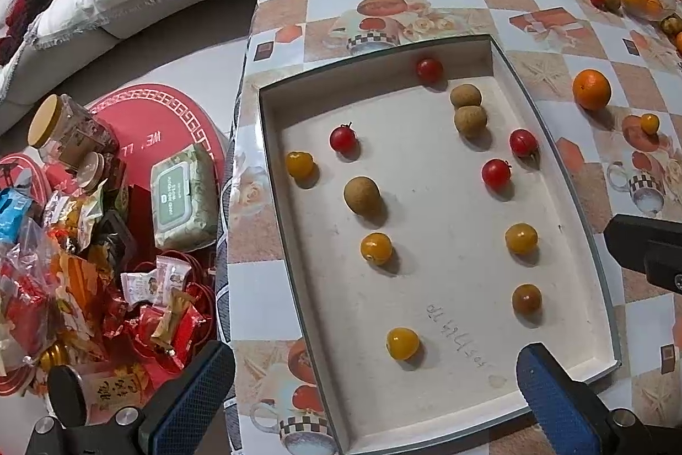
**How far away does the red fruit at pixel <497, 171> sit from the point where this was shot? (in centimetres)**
23.6 cm

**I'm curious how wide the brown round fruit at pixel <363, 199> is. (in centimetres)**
2.5 cm

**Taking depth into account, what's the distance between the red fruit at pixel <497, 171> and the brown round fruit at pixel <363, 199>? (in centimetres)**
10.2 cm

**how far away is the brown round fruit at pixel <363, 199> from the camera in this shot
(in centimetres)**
23.9 cm

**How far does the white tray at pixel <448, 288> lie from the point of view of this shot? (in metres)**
0.240 m

